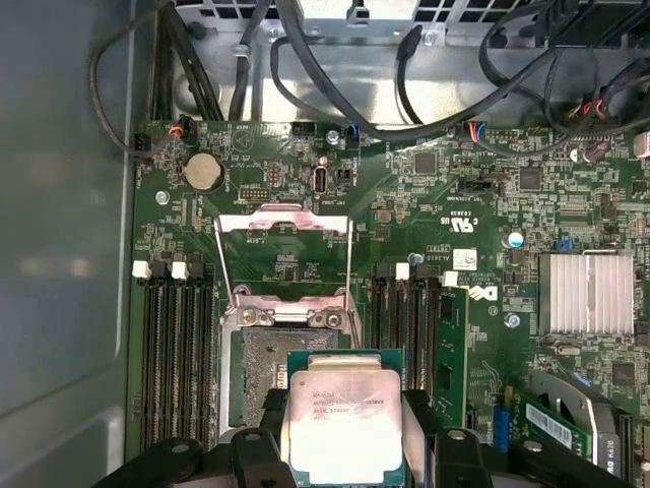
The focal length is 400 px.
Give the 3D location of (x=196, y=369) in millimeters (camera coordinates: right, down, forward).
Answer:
(-69, 66, 219)

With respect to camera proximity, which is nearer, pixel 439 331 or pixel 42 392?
pixel 42 392

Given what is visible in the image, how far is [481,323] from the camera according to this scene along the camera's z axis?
21.9 centimetres

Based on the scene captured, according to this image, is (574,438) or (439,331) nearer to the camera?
(574,438)

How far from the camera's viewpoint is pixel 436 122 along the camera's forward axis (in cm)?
21.6

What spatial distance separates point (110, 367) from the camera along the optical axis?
0.684 ft

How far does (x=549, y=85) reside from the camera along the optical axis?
214mm

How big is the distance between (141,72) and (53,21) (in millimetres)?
74

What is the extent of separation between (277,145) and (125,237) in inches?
3.84

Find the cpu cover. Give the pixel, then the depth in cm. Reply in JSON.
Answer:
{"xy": [286, 215], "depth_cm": 22.1}

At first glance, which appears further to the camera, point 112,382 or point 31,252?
point 112,382

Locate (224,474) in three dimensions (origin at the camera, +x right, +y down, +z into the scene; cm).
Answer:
(-2.4, 5.5, 9.8)

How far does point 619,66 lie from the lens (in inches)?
8.36

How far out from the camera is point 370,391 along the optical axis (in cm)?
15.6

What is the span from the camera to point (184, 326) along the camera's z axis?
0.720ft

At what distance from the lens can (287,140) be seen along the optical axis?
225mm

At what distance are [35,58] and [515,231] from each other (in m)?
0.233

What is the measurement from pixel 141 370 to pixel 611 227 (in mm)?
269
